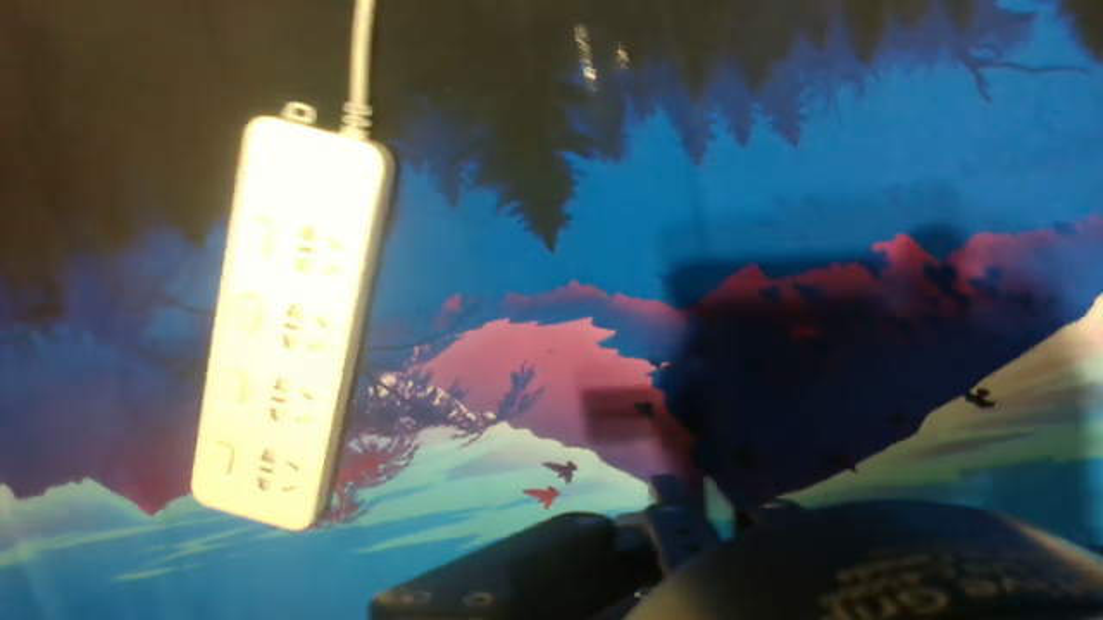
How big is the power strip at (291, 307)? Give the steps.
Real span ~ 21.7 cm
Opposite edges: (254, 520), (323, 131)
Span in pixels = sqrt((323 - 254)**2 + (520 - 131)**2) = 395 px
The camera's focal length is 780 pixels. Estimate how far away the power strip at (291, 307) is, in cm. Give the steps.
Depth = focal length * real span / span in pixels = 780 * 21.7 / 395 = 42.9 cm
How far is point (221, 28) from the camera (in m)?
0.41
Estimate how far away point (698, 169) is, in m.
0.40
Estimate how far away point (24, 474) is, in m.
0.48
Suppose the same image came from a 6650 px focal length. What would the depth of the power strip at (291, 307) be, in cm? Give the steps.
Depth = focal length * real span / span in pixels = 6650 * 21.7 / 395 = 365.3 cm
